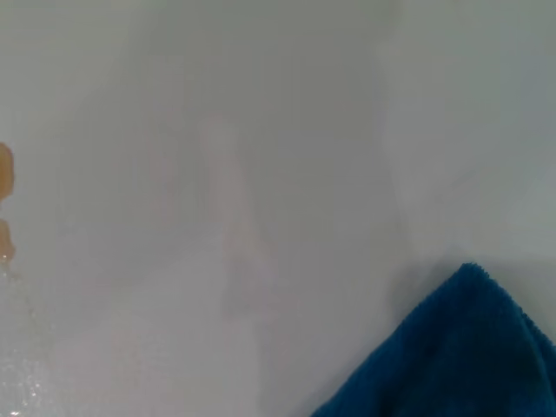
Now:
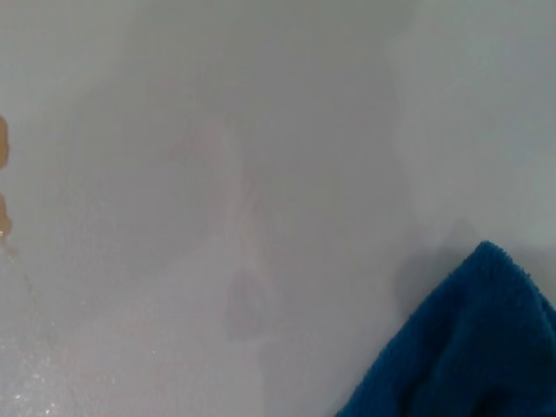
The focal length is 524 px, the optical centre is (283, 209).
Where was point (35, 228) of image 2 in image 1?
[36, 253]
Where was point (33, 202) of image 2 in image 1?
[35, 229]
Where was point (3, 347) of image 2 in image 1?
[4, 367]
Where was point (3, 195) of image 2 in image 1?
[6, 222]
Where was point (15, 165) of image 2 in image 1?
[19, 193]
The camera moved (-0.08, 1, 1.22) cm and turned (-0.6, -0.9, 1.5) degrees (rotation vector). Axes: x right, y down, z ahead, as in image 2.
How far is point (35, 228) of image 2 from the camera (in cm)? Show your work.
Same point in image 1: (36, 253)
Lens distortion: small
Corrected for the turn = (36, 253) rotated by (0.6, 0.9, -1.5) degrees = (47, 253)
Parallax in y = 253 − 228 = 25 px
Pixels from centre = 253 − 209 = 44 px
Depth = (focal length × move down − pixels from centre × move ahead) ÷ parallax = (524 × 1 − 44 × 1.22) ÷ 25 = (524 − 53.68) ÷ 25 = 470.32 ÷ 25 = 18.8 cm
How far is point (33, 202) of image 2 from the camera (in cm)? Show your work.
Same point in image 1: (35, 229)
Lens distortion: small
Corrected for the turn = (35, 229) rotated by (0.6, 0.9, -1.5) degrees = (46, 230)
Parallax in y = 230 − 202 = 28 px
Pixels from centre = 230 − 209 = 21 px
Depth = (focal length × move down − pixels from centre × move ahead) ÷ parallax = (524 × 1 − 21 × 1.22) ÷ 28 = (524 − 25.62) ÷ 28 = 498.38 ÷ 28 = 17.8 cm
